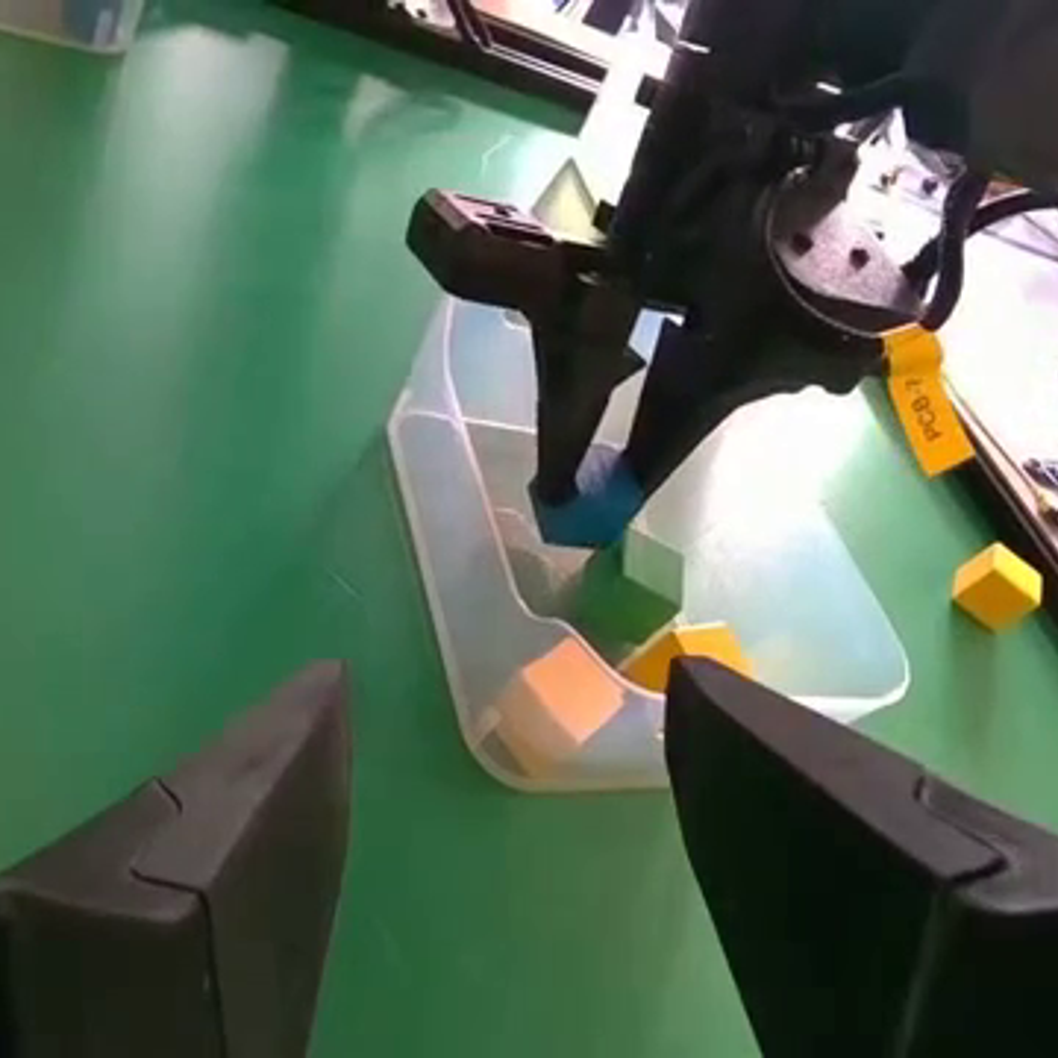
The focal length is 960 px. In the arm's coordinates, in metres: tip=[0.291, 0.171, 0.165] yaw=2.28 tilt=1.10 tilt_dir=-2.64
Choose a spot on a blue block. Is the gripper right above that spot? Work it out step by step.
Blue block: pixel (589, 521)
Going straight down, the gripper lands at: (197, 1035)
Offset right in the picture ≈ 0.109 m
Offset up in the picture ≈ 0.176 m
Picture right, in the arm's axes = (cos(yaw), sin(yaw)) = (cos(2.28), sin(2.28)) = (-0.651, 0.759)
Picture up, in the arm's axes = (-sin(yaw), cos(yaw)) = (-0.759, -0.651)
Move = offset right × picture right + offset up × picture up = 0.109 × (-0.651, 0.759) + 0.176 × (-0.759, -0.651) = (-0.205, -0.032) m
Target = tip + move = (0.291, 0.171) + (-0.205, -0.032) = (0.086, 0.139) m
Distance to move = √((-0.205)² + (-0.032)²) = 0.207 m
Lined up (within 0.02 m)? 0.207 ≥ 0.02, so no
